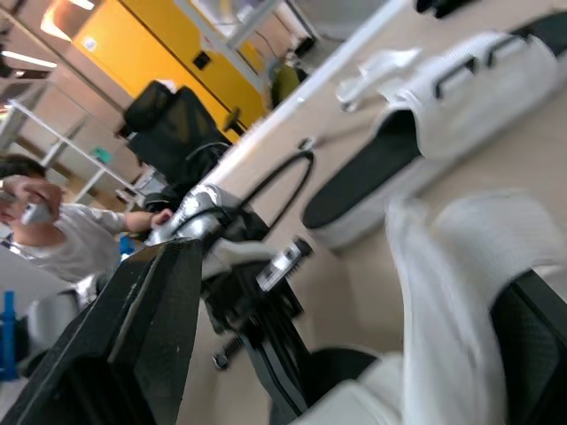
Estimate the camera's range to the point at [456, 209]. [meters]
approx. 0.079 m
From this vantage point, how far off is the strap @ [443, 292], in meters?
approx. 0.073 m
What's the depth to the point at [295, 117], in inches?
approx. 24.9 in
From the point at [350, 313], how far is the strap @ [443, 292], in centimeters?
approx. 17.2 cm
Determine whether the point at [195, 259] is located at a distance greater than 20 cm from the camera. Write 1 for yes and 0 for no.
0
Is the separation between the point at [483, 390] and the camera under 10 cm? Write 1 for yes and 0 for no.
1
